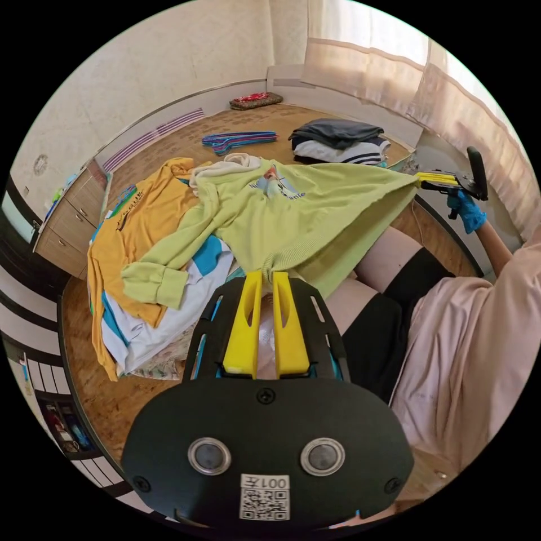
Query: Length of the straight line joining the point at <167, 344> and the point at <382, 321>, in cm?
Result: 56.4
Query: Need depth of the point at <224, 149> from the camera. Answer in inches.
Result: 27.5
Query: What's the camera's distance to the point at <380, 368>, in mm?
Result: 215
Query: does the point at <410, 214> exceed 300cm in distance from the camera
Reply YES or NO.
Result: NO
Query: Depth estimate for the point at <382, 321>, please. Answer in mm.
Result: 260
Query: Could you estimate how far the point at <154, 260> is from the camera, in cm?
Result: 36.5
